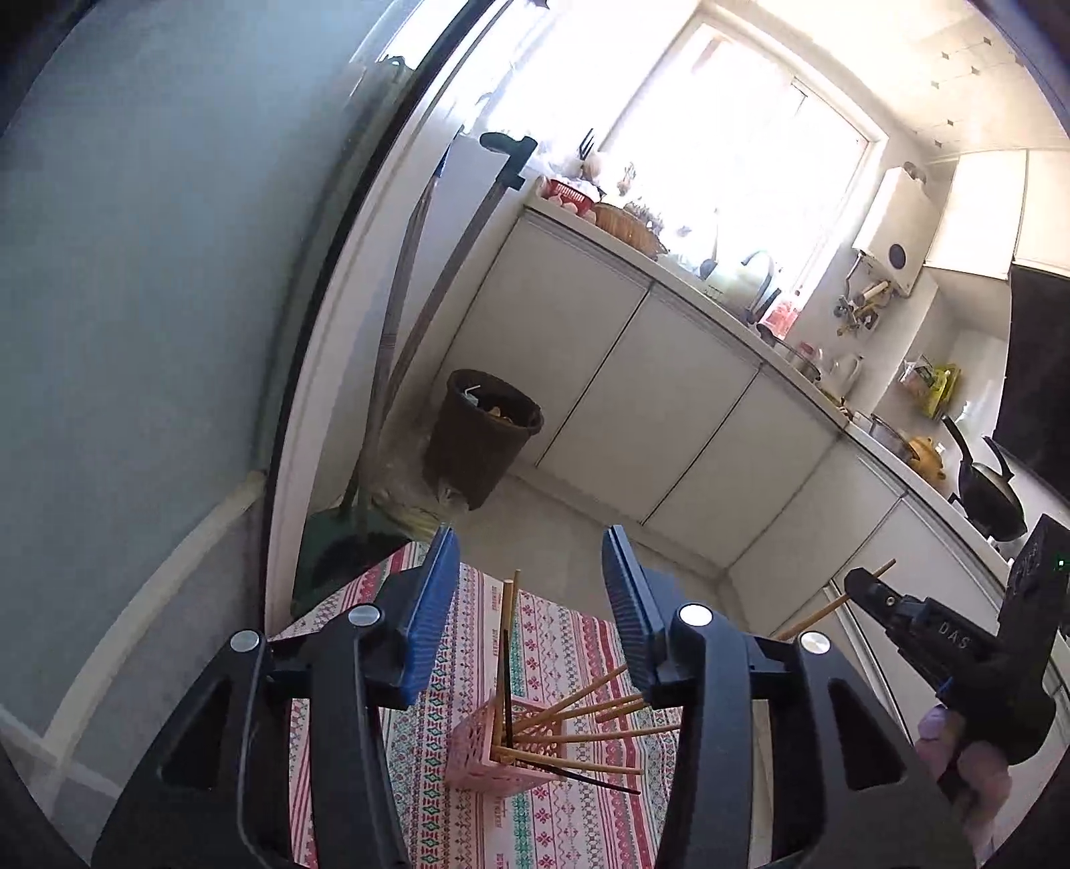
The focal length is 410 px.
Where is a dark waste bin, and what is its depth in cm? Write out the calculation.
Position in the image: (473, 448)
Opposite edges: (437, 417), (513, 459)
Size in pixels = √((513 − 437)² + (459 − 417)²) = 87 px
True size ≈ 21.2 cm
Distance from the camera = focal length × true size ÷ size in pixels = 410 × 21.2 ÷ 87 = 99.9 cm
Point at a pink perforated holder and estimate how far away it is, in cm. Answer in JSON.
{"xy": [469, 767], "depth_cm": 25.6}
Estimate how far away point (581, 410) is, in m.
1.19
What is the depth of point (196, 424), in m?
0.16
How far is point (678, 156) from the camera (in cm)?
139.7
